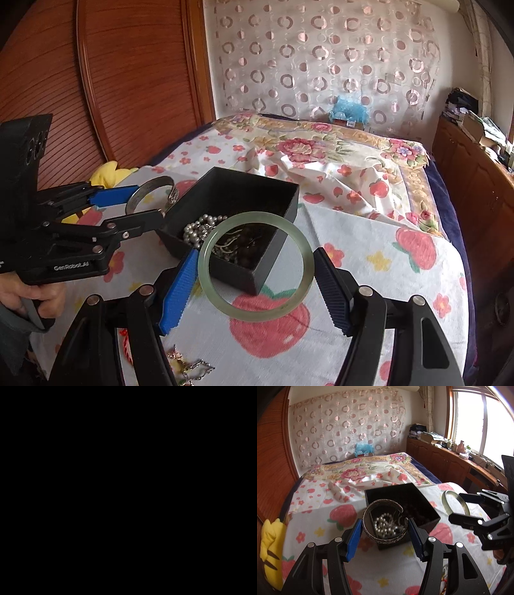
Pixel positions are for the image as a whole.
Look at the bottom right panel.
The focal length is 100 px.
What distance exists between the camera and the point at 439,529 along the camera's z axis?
0.21 metres

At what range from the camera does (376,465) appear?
1128 mm

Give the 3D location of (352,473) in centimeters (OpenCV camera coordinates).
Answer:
(-34.4, -23.1, 98.3)

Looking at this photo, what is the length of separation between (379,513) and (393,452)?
2.06 meters

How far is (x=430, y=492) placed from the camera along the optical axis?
32.0 cm

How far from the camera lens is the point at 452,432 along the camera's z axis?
1.30 meters

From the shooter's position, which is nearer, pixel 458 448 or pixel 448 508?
pixel 448 508

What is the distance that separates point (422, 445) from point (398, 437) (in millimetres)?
560

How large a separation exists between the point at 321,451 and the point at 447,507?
2.08 metres

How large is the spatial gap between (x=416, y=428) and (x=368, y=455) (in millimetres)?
1155

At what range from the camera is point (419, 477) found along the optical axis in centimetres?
93.7

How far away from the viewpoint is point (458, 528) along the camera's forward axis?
0.20m

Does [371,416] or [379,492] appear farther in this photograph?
[371,416]

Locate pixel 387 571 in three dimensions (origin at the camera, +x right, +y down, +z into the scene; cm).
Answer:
(0.4, 13.9, 14.2)

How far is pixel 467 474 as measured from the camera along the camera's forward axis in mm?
926

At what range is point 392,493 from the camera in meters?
0.25

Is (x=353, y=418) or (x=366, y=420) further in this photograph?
(x=366, y=420)
